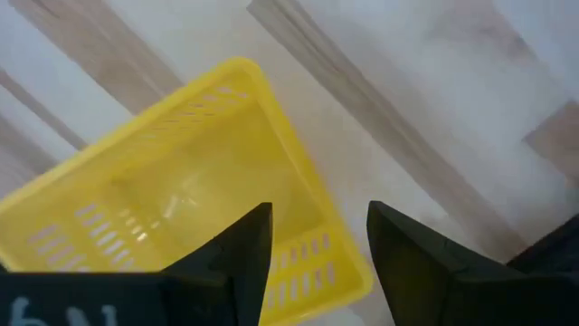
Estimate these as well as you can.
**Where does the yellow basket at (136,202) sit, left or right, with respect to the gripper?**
Left

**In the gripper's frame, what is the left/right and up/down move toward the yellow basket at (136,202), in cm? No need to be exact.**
Left: 12 cm, then down: 4 cm

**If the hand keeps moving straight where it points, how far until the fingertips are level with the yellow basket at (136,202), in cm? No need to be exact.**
About 8 cm

